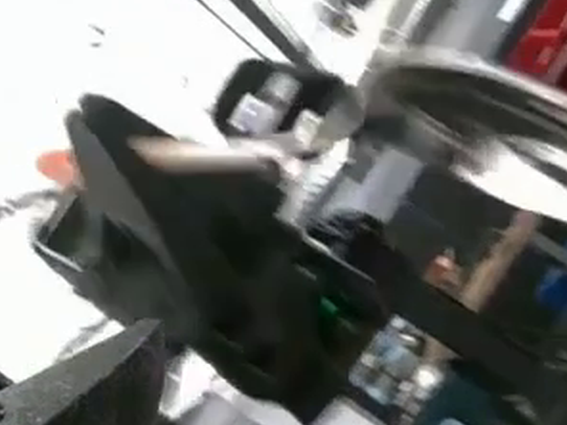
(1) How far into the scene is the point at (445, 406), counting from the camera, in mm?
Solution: 2505
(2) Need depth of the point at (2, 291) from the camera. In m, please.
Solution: 2.728
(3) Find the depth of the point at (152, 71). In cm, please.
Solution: 330.9
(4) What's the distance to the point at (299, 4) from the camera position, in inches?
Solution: 154.2
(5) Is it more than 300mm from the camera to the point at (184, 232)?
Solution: Nope
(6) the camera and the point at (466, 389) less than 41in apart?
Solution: Nope
